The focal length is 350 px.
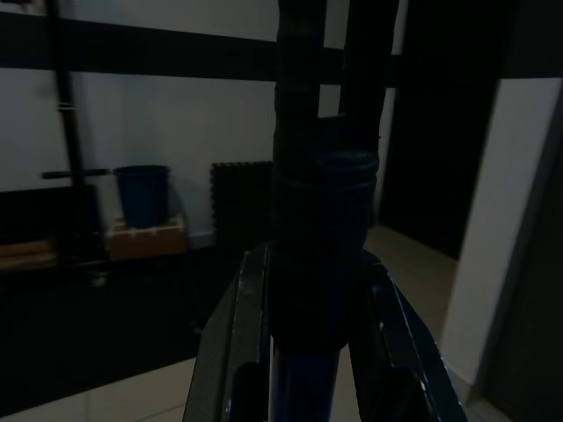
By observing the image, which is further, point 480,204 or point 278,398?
point 480,204

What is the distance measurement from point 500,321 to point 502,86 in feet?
2.117

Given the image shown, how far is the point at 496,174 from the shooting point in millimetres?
909

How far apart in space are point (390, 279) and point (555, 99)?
0.981 metres

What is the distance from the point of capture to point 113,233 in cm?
140.2

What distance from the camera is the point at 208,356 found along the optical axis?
0.218ft

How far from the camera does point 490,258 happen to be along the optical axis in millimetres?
940

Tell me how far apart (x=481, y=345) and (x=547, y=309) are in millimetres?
200

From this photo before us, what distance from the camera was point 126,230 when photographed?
1.428 meters

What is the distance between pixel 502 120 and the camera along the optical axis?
886mm

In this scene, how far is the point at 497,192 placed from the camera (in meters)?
0.910

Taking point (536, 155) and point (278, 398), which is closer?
point (278, 398)

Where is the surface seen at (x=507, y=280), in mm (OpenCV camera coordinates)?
(613, 182, 926)

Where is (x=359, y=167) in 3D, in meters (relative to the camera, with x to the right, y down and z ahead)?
(0.015, -0.009, 0.067)

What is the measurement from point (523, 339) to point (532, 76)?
0.692m

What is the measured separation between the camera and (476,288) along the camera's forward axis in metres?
0.980

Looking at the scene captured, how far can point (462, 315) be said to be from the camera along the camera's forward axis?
102.4 cm

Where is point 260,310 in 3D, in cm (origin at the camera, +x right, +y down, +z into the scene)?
(-0.4, 2.0, 7.2)

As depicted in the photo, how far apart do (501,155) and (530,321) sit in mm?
453

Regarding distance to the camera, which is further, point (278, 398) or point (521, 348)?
point (521, 348)
